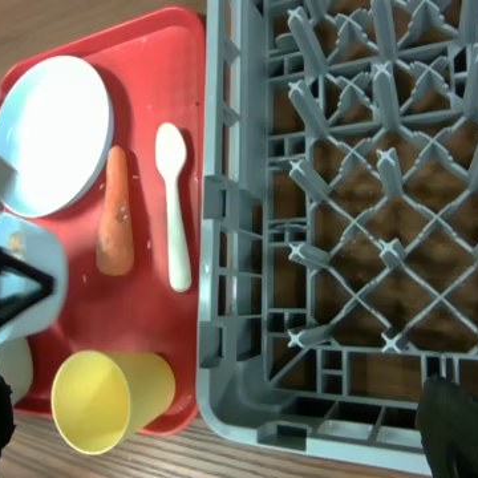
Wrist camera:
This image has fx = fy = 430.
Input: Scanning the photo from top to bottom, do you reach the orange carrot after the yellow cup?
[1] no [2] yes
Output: [1]
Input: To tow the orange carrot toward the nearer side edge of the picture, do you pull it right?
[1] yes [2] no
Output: [2]
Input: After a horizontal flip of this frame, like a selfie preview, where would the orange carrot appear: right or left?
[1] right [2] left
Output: [1]
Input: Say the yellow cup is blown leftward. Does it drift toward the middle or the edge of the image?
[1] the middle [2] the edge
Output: [2]
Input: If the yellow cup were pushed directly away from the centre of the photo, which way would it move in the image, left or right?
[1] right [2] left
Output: [2]
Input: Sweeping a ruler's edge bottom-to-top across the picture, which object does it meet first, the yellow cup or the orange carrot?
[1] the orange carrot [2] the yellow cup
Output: [2]
